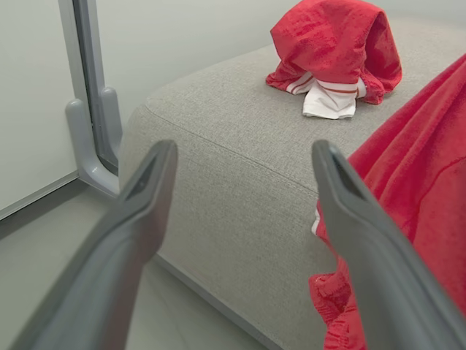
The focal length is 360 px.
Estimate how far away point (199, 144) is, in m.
0.448
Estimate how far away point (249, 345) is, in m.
0.559
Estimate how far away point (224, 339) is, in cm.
56.5
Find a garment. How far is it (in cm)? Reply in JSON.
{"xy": [331, 35], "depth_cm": 43.7}
